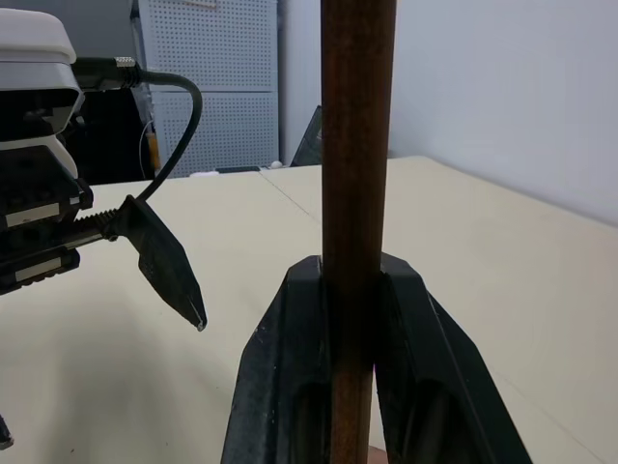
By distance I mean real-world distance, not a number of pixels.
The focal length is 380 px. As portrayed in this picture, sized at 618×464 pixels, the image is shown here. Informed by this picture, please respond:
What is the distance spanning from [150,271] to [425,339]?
0.135 meters

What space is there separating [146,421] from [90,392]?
49 millimetres

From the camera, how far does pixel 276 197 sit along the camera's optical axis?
58.3cm

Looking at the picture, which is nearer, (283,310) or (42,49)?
(283,310)

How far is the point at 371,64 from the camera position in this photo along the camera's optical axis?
6.6 cm

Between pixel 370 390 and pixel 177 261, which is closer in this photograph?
pixel 370 390

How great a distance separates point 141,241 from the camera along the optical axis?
0.171 metres

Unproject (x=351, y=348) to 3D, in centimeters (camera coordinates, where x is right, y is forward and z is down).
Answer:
(1.0, 8.2, 2.5)

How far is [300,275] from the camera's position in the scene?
0.079m

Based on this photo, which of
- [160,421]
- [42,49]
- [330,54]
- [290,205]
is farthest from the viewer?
[290,205]

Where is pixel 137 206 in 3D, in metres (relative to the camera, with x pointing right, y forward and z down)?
(-0.075, 0.170, -0.012)

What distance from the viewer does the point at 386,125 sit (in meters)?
0.070

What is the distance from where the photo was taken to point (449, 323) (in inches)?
2.66

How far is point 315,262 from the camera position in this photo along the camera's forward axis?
0.285 ft

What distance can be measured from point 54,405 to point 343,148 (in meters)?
0.268

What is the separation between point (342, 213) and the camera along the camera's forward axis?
0.073 meters

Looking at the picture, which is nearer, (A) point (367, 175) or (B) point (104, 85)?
(A) point (367, 175)

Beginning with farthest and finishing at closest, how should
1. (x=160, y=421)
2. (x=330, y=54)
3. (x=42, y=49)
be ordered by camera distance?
(x=160, y=421) → (x=42, y=49) → (x=330, y=54)

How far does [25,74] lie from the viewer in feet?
0.392

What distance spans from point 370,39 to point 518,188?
2.415 feet

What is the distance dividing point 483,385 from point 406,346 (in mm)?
13

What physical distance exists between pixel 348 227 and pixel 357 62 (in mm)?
30

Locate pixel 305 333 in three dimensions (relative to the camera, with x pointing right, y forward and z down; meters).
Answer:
(0.000, 0.064, 0.017)
